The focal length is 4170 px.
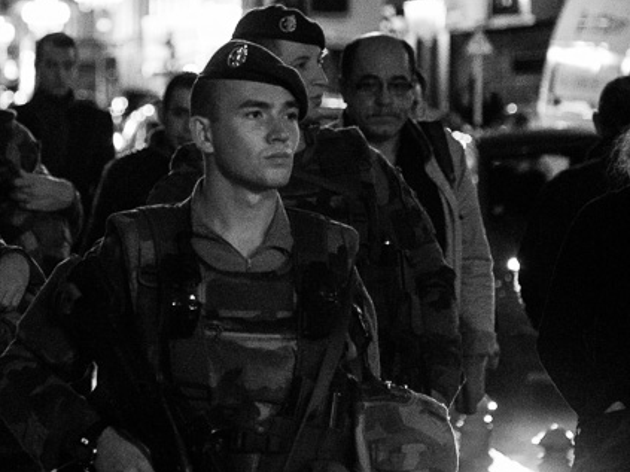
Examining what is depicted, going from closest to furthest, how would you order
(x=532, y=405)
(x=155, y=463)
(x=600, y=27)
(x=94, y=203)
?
(x=155, y=463) → (x=94, y=203) → (x=532, y=405) → (x=600, y=27)

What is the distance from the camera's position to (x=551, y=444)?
20.4m

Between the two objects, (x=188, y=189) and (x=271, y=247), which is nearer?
(x=271, y=247)

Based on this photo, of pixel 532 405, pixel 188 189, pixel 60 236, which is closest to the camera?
pixel 188 189

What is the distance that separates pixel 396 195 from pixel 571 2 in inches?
1509

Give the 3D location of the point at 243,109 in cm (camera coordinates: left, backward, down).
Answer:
(14, -837, -25)

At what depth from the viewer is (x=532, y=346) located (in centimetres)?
2545

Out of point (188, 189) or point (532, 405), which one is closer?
point (188, 189)

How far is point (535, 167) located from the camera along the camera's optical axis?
28.5 metres

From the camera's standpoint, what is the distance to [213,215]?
834cm

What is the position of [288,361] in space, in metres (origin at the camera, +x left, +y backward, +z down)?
(0.05, -8.18, 0.25)

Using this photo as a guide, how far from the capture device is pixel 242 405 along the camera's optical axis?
8.14 meters

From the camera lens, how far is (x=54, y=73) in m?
21.4

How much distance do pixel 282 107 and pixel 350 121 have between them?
6.00 m

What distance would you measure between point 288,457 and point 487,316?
6.60 metres

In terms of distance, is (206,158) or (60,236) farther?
(60,236)

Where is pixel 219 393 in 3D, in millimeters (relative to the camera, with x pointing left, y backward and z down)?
(186, -8138, 308)

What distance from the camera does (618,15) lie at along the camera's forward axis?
45157 mm

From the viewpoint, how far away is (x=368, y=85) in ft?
46.5

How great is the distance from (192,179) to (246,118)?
282 cm

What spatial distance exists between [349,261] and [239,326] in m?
0.31

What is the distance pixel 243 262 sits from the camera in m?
8.27

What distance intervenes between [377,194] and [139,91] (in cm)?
4589
